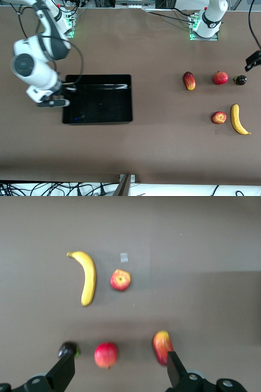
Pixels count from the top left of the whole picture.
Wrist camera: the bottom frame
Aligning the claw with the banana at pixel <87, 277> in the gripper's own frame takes 0.135m to the left and 0.089m up.
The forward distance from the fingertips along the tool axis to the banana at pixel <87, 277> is 0.365m.
